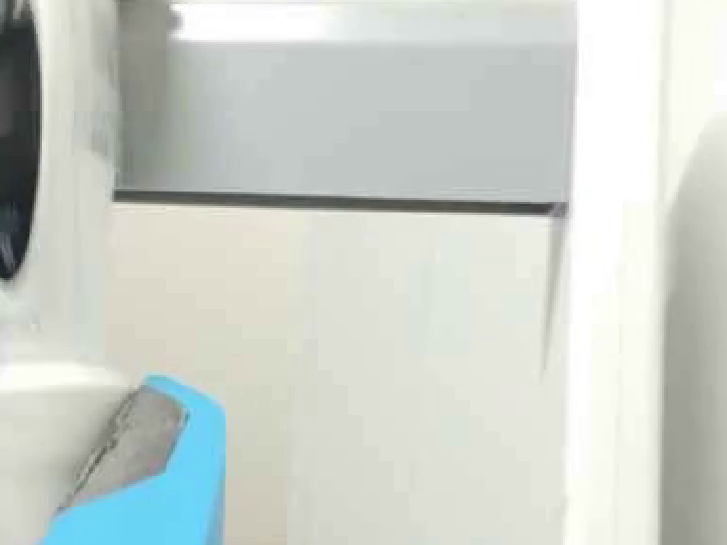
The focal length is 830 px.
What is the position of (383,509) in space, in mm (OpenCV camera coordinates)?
(10, 114, 393)

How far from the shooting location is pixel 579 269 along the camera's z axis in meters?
0.196

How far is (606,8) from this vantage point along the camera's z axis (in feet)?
0.668

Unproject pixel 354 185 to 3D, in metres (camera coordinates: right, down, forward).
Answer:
(-0.002, -0.021, 0.206)

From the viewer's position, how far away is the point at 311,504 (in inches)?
18.75

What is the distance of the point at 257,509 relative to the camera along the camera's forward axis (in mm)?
997

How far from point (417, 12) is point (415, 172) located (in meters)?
0.039

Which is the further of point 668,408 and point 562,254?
point 668,408

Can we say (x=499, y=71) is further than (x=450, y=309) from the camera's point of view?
No

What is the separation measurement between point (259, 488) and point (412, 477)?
66.8 cm

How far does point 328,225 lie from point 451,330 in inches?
5.68

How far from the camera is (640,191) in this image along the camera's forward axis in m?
0.196

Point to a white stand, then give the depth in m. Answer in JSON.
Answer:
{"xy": [615, 363], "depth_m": 0.190}

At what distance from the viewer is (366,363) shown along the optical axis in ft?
1.365

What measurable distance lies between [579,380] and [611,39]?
7.9 cm

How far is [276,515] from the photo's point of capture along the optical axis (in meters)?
0.991

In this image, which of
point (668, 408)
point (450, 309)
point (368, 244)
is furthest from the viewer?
point (368, 244)

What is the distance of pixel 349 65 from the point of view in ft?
0.678
